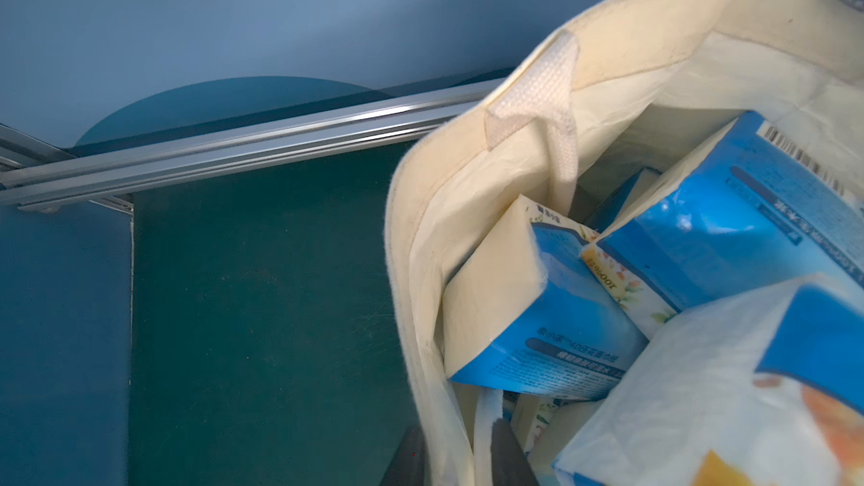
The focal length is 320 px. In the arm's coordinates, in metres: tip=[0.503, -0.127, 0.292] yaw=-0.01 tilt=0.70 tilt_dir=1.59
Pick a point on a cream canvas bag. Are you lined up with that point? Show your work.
Cream canvas bag: pixel (650, 57)
Where the gripper would land if lowered straight down: (462, 340)
Gap right in the image ~ 0.078 m
Gap up in the image ~ 0.119 m
Image right, in the arm's axes = (cos(yaw), sin(yaw)) = (cos(-0.01), sin(-0.01)) = (1.000, -0.010)
Image up, in the arm's axes = (-sin(yaw), cos(yaw)) = (0.010, 1.000)
Move = gap right * image right + gap up * image up = 0.078 * (1.000, -0.010) + 0.119 * (0.010, 1.000) = (0.079, 0.118) m
Target = tip + move = (0.503, -0.127) + (0.079, 0.118) = (0.582, -0.009) m
Length of the move = sqrt(0.079**2 + 0.118**2) = 0.142 m
Lined up (within 0.02 m)? 0.142 >= 0.02, so no
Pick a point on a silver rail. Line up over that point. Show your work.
Silver rail: pixel (249, 137)
Where the gripper would land if lowered straight down: (462, 340)
Gap right in the image ~ -0.232 m
Gap up in the image ~ 0.206 m
Image right, in the arm's axes = (cos(yaw), sin(yaw)) = (cos(-0.01), sin(-0.01)) = (1.000, -0.010)
Image up, in the arm's axes = (-sin(yaw), cos(yaw)) = (0.010, 1.000)
Move = gap right * image right + gap up * image up = -0.232 * (1.000, -0.010) + 0.206 * (0.010, 1.000) = (-0.230, 0.208) m
Target = tip + move = (0.503, -0.127) + (-0.230, 0.208) = (0.273, 0.081) m
Length of the move = sqrt((-0.230)**2 + 0.208**2) = 0.310 m
Already lined up (within 0.02 m)? 0.310 >= 0.02, so no
